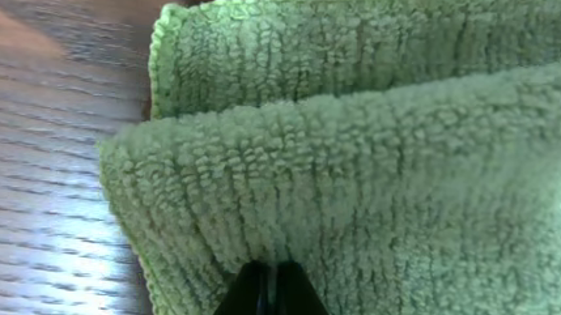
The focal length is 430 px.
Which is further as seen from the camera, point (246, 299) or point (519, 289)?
point (519, 289)

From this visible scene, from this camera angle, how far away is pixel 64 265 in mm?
98

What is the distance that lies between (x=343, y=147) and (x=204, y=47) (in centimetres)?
3.4

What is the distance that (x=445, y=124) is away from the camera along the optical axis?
0.276 feet

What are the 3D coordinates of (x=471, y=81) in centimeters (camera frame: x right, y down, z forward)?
(3.9, -1.6, 8.8)

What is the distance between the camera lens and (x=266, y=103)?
88 mm

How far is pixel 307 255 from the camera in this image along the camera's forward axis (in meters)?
0.09

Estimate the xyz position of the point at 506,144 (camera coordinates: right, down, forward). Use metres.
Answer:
(0.045, -0.003, 0.085)

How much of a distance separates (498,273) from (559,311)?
0.060 feet

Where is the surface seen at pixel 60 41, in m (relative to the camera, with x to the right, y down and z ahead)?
(-0.046, -0.024, 0.086)

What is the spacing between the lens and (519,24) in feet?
0.29

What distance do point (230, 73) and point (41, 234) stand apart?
0.187 ft

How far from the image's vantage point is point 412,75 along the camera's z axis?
89 mm

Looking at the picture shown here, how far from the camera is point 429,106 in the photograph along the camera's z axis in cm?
8.5

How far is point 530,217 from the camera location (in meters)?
0.09

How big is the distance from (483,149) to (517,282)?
34 mm

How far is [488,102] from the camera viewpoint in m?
0.09

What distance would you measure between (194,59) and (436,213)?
59mm

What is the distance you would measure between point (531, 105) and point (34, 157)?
10.5cm
